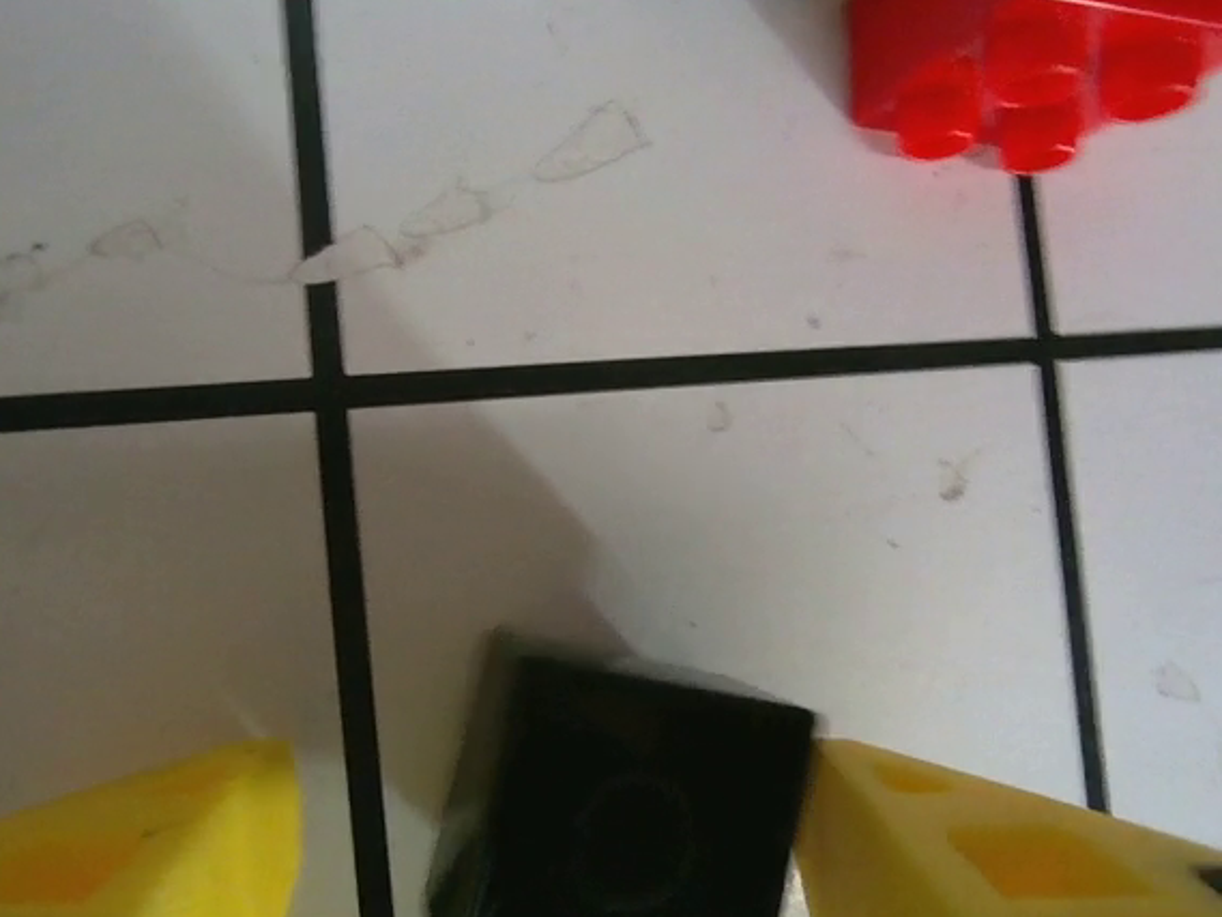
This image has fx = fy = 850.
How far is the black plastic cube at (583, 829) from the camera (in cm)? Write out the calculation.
Real size: about 3.5 cm
Opposite edges: (450, 802), (786, 871)
Size in the image = sqrt((786 - 450)^2 + (871 - 802)^2) = 343 px
Distance = focal length * real size / size in the image = 850 * 3.5 / 343 = 8.7 cm
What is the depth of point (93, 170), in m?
0.094
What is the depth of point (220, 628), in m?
0.094
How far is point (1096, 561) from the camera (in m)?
0.120
